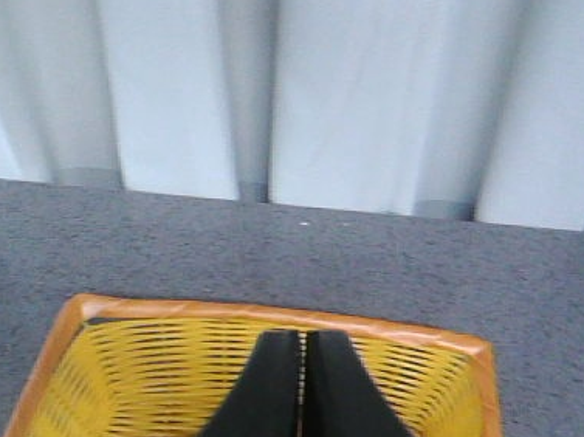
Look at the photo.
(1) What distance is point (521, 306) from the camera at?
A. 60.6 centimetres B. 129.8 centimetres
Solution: A
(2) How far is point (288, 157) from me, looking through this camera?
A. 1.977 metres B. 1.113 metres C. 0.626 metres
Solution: C
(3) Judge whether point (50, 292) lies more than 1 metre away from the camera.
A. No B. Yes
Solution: A
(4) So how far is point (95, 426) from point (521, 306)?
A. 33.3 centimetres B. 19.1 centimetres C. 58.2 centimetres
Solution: A
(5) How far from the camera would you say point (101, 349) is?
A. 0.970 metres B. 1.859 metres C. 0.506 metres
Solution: C
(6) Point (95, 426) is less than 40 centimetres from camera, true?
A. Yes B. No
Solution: B
